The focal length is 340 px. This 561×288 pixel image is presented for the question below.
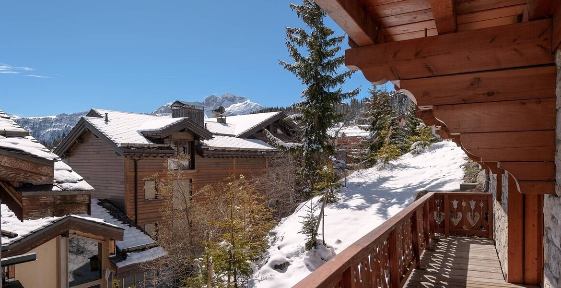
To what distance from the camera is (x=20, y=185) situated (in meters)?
2.26

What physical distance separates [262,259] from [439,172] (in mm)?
8033

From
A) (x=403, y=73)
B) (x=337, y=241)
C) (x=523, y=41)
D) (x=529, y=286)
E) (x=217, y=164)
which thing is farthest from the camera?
(x=217, y=164)

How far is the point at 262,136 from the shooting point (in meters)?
21.6

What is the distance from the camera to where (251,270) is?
8859 mm

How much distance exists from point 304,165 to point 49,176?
13263 mm

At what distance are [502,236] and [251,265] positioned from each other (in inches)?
267

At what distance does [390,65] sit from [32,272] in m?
8.55

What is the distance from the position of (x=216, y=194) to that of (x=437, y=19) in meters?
13.6

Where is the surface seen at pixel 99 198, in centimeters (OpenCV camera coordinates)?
(-769, 233, 1447)

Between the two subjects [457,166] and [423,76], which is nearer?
[423,76]

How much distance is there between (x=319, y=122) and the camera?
1510 centimetres

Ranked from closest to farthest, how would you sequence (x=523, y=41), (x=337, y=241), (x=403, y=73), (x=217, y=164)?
(x=523, y=41)
(x=403, y=73)
(x=337, y=241)
(x=217, y=164)

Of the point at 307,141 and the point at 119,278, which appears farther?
the point at 307,141

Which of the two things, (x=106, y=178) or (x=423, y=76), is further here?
(x=106, y=178)

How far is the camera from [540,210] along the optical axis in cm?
361

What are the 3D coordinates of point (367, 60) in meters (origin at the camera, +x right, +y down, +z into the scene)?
(0.67, -0.65, 2.66)

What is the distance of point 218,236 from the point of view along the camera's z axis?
11.8m

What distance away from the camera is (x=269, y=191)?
54.3 feet

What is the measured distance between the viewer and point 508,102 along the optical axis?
7.69 feet

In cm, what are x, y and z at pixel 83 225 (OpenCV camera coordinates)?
(-482, 199, 836)

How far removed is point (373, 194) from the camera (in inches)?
520

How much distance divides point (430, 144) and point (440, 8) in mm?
18360
